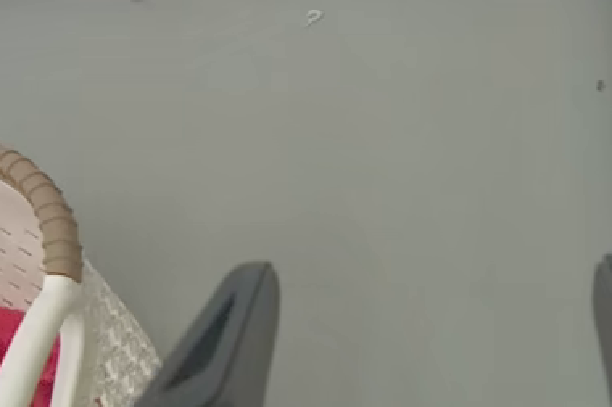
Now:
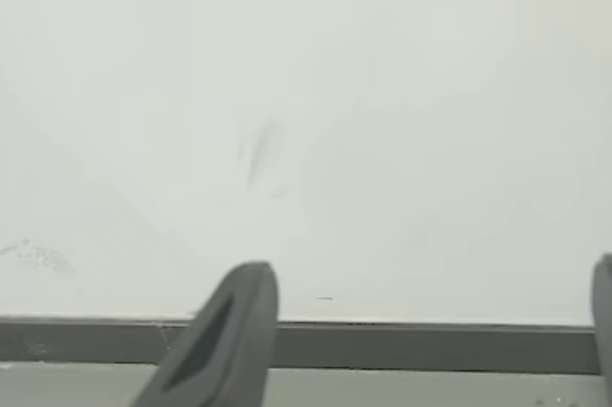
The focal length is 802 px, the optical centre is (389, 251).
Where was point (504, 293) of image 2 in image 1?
out of view
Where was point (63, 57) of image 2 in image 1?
out of view
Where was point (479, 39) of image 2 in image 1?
out of view
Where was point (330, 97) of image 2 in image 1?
out of view
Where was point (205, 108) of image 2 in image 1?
out of view
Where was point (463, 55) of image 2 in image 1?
out of view
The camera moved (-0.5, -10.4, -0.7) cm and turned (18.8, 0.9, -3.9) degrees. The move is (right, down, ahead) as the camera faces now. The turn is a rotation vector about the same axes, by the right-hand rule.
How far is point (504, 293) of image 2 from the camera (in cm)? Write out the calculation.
Match in image 1: out of view, so can't triangulate
Estimated depth ~ 49.3 cm
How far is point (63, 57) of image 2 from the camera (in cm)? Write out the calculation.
Match in image 1: out of view, so can't triangulate
Estimated depth ~ 40.2 cm
